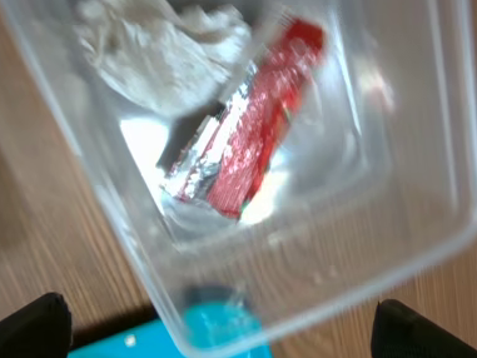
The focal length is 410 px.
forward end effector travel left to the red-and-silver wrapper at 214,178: 15.9cm
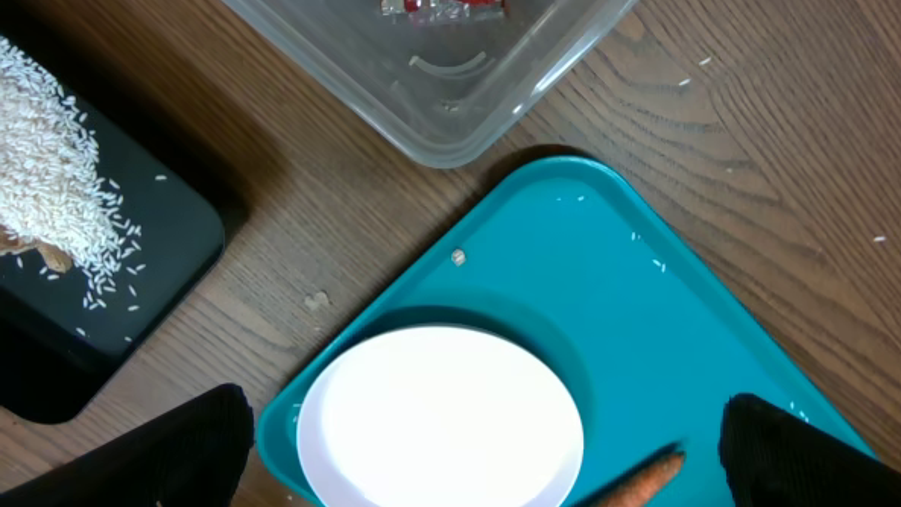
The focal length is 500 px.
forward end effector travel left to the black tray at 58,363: 17.2cm
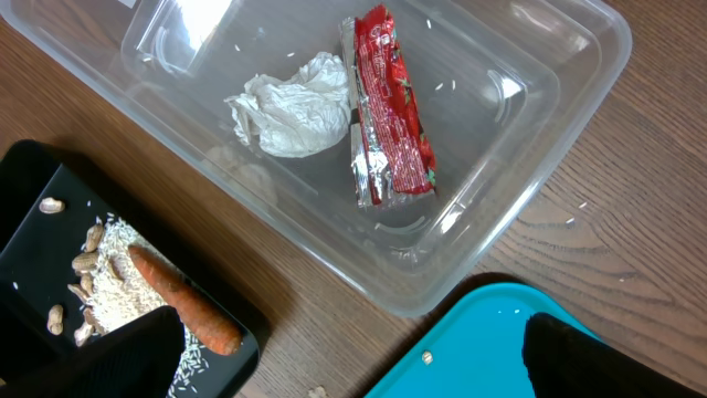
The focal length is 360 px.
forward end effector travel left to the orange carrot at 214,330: 14.2cm
